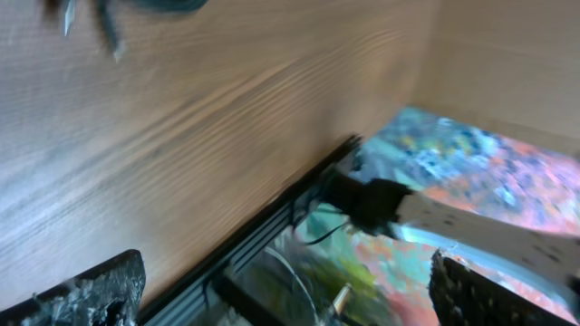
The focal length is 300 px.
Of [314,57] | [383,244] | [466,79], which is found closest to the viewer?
[314,57]

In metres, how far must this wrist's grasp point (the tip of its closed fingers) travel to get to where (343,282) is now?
1.654

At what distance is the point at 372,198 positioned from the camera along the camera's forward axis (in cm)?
43.1

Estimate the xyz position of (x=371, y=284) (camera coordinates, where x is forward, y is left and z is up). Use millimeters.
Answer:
(1472, -402, -609)

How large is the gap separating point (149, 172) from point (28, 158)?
0.275ft

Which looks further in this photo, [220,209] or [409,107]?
[409,107]

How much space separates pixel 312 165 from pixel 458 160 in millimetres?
654

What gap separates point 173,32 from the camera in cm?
21.9

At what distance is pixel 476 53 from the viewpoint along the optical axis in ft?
2.521

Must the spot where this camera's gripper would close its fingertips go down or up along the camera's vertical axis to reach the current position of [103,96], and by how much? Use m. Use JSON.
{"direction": "up", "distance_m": 0.079}

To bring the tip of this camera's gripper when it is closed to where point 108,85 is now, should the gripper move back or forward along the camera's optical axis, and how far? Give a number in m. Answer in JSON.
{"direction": "forward", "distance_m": 0.101}

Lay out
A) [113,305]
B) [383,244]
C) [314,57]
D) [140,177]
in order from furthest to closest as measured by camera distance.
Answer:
1. [383,244]
2. [314,57]
3. [140,177]
4. [113,305]

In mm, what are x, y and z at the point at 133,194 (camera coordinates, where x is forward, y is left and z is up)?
(246, 132, -26)

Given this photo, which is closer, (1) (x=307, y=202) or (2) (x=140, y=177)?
(2) (x=140, y=177)

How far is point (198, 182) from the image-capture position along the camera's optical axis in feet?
0.999

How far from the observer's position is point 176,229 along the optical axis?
1.000ft

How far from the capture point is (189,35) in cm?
23.0

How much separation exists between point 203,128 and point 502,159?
0.912m

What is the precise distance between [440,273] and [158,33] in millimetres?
224

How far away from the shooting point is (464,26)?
75.7 centimetres

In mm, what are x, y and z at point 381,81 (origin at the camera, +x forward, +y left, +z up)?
(632, -196, 177)

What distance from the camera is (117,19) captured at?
185mm

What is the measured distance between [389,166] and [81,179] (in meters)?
1.032

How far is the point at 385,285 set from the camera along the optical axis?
4.619ft

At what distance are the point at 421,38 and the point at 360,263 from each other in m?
1.075

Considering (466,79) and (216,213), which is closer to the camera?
(216,213)

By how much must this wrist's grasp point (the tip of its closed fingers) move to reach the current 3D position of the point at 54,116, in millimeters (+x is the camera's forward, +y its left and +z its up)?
(83, 144, 63)
